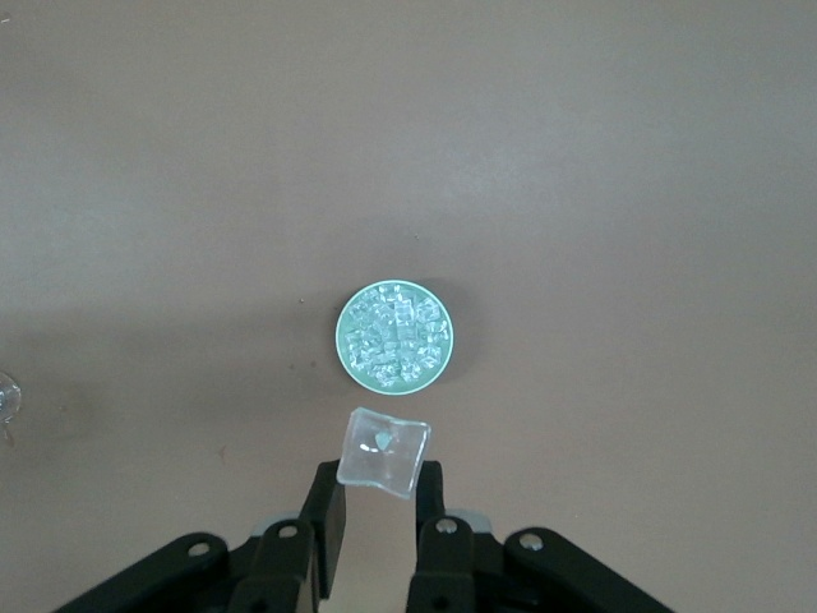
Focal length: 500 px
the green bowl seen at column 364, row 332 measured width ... 14 cm
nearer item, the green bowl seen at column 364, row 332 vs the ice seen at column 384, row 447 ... The ice
